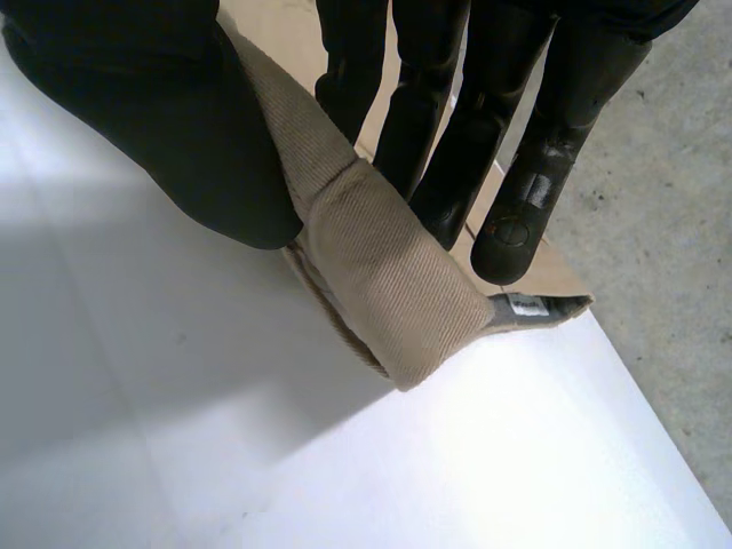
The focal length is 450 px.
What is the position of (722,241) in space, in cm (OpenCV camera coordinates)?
(38.6, -3.1, 47.8)

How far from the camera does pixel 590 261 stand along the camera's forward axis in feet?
1.806

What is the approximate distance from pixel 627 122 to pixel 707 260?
17.5cm

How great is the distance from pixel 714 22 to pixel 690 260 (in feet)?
0.803

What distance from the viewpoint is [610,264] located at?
0.539 meters

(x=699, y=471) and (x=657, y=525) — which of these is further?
(x=699, y=471)

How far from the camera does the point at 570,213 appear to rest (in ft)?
1.822

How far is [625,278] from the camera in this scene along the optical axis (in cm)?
53.3

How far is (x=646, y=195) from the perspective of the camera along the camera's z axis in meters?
0.509

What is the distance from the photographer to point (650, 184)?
1.658 feet

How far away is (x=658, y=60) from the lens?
48.5 cm

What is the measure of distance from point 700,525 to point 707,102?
1.400 ft

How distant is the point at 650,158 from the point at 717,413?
0.978 feet

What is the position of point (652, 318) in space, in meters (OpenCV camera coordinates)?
(0.341, 0.056, 0.524)

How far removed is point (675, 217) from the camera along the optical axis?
49.7cm

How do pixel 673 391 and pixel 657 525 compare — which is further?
pixel 673 391

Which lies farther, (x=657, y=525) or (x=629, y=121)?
(x=629, y=121)
